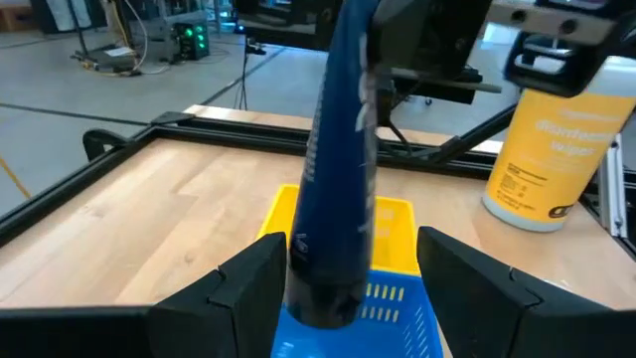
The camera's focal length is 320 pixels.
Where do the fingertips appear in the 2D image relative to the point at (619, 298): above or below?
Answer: Above.
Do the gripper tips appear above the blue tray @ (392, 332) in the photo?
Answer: Yes.
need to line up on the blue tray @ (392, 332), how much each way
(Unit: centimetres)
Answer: Right: 5 cm, then down: 17 cm.
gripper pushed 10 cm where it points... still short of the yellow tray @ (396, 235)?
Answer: Yes.
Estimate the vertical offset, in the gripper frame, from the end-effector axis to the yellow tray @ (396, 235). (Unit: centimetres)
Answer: Down: 13 cm.
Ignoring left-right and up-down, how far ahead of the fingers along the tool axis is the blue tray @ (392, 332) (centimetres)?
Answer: Approx. 13 cm.
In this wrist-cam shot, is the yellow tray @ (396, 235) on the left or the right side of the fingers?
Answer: Right.
